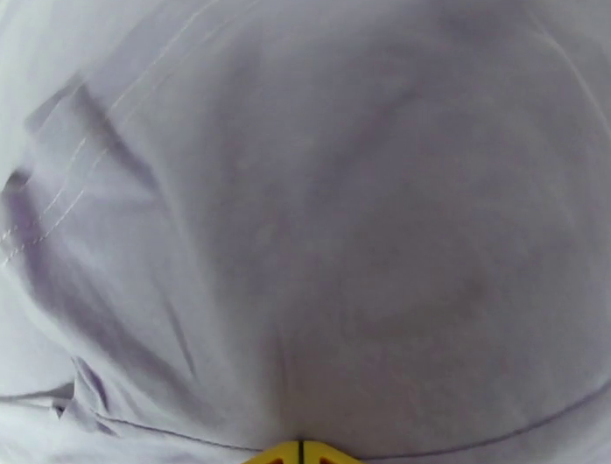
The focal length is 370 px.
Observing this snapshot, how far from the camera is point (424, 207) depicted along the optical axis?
0.237 feet

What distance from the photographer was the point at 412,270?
2.96 inches

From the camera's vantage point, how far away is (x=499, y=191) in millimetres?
68

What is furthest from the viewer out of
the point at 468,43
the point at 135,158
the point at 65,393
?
the point at 65,393

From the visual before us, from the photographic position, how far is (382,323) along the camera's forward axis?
0.078 meters

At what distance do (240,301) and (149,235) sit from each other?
3.0 centimetres

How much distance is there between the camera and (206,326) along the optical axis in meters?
0.089

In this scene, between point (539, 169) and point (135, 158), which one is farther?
point (135, 158)

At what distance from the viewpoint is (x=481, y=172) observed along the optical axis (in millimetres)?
68

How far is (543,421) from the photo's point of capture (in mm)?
71

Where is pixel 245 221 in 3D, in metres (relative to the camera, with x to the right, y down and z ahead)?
(-0.013, -0.002, 0.082)

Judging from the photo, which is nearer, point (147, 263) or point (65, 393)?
point (147, 263)

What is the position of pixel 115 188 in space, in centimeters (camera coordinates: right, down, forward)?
(-5.2, -1.3, 9.0)

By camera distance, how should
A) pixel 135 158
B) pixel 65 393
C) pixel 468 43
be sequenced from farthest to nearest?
pixel 65 393, pixel 135 158, pixel 468 43

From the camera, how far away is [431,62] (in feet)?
0.219

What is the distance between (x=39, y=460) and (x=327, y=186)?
221mm

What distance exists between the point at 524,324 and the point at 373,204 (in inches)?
1.74

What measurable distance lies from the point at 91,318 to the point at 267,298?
0.060 metres

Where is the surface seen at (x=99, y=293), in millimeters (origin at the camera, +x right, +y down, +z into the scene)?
(-62, 17, 96)

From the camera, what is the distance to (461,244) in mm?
72

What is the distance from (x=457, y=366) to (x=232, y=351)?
2.17 inches

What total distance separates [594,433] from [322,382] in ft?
0.272

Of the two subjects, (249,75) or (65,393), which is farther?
(65,393)
